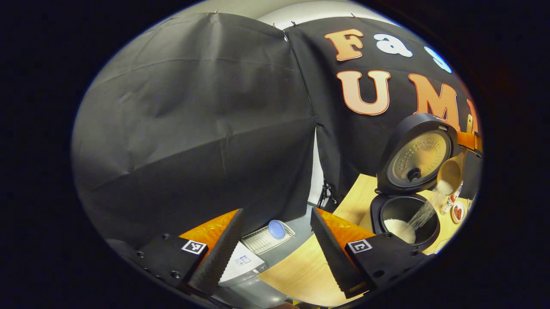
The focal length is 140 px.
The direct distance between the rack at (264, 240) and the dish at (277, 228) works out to 195 mm.
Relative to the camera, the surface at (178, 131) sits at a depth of 350 mm.
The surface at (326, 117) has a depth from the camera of 880 mm.
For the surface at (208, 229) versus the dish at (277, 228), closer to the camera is the surface at (208, 229).
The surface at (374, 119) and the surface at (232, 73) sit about 766 mm from each other.
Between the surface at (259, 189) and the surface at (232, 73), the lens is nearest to the surface at (232, 73).
